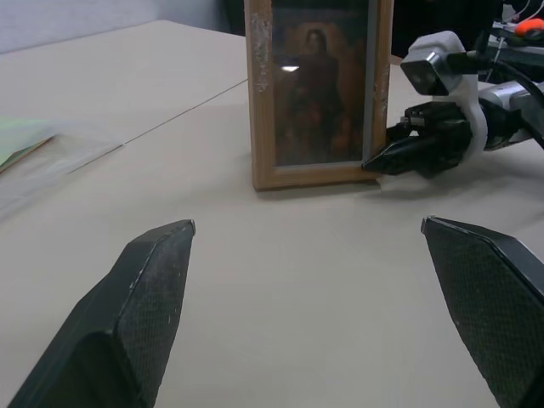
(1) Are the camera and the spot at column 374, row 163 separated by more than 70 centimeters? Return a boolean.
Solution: False
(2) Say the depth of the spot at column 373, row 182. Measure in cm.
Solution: 31.7 centimeters.
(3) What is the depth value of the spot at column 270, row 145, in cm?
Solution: 28.5 centimeters.
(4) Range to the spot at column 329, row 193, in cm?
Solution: 30.0 centimeters.
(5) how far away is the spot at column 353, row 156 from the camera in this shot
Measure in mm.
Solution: 299 millimeters.
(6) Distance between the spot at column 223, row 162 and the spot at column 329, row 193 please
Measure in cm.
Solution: 10.7 centimeters.
